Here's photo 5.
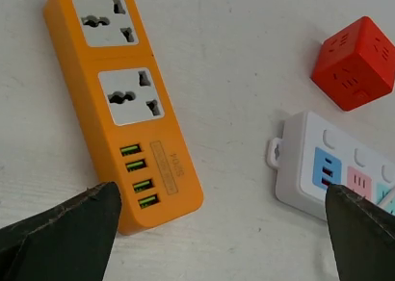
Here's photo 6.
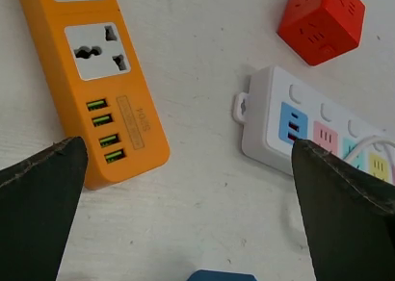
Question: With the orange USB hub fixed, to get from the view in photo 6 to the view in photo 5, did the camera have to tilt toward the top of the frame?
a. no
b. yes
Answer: b

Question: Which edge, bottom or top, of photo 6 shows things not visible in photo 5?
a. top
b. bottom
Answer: b

